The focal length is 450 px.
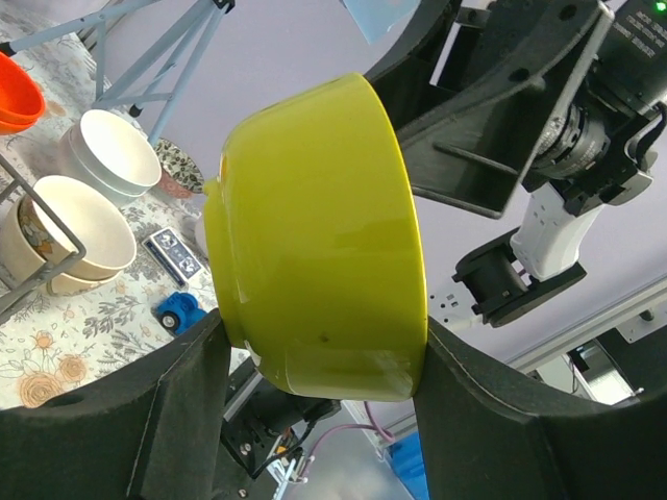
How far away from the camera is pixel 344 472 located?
0.738 metres

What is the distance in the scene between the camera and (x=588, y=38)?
0.194 metres

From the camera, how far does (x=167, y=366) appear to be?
0.299 ft

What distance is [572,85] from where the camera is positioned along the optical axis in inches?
8.06

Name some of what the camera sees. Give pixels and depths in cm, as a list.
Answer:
- bowl (322, 229): 10.9 cm

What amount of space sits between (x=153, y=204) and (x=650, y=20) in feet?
2.234

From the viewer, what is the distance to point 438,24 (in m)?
0.236

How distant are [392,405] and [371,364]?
894mm

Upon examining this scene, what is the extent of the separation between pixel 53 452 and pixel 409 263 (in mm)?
78

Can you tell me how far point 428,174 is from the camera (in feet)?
0.665

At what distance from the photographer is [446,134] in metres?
0.197

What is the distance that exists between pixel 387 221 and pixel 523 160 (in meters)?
0.137

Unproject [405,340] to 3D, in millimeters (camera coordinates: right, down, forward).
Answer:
(18, 22, 112)

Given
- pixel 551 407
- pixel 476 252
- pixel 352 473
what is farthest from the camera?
pixel 352 473

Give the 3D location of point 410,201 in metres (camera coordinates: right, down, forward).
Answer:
(0.018, -0.011, 0.106)

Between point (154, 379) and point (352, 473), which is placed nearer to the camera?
point (154, 379)

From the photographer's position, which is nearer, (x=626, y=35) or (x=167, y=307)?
(x=626, y=35)

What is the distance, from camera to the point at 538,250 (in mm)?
484
